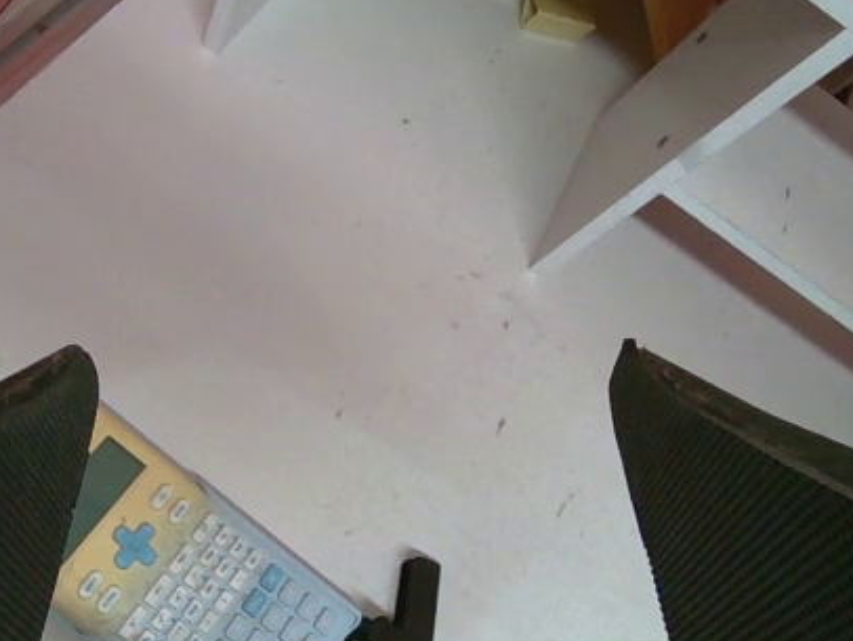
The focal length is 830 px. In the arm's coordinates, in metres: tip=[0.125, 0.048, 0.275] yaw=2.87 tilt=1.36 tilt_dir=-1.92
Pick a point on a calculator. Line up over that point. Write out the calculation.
Calculator: at (177, 585)
Going straight down, the gripper lands at: (150, 550)
Gap right in the image: about 0.013 m
Gap up in the image: about -0.013 m
Image right, in the arm's axes = (cos(yaw), sin(yaw)) = (cos(2.87), sin(2.87)) = (-0.963, 0.268)
Image up, in the arm's axes = (-sin(yaw), cos(yaw)) = (-0.268, -0.963)
Move = gap right * image right + gap up * image up = 0.013 * (-0.963, 0.268) + (-0.013) * (-0.268, -0.963) = (-0.009, 0.016) m
Goal = tip + move = (0.125, 0.048) + (-0.009, 0.016) = (0.116, 0.064) m
Length of the move = sqrt((-0.009)^2 + 0.016^2) = 0.018 m
Lined up already (within 0.02 m)? 0.018 < 0.02, so yes
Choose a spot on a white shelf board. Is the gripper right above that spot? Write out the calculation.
White shelf board: at (816, 196)
Going straight down, the gripper lands at: (150, 550)
Gap right in the image: about 0.327 m
Gap up in the image: about 0.190 m
Image right, in the arm's axes = (cos(yaw), sin(yaw)) = (cos(2.87), sin(2.87)) = (-0.963, 0.268)
Image up, in the arm's axes = (-sin(yaw), cos(yaw)) = (-0.268, -0.963)
Move = gap right * image right + gap up * image up = 0.327 * (-0.963, 0.268) + 0.190 * (-0.268, -0.963) = (-0.366, -0.095) m
Goal = tip + move = (0.125, 0.048) + (-0.366, -0.095) = (-0.241, -0.047) m
Length of the move = sqrt((-0.366)^2 + (-0.095)^2) = 0.378 m
Lined up (within 0.02 m)? 0.378 >= 0.02, so no
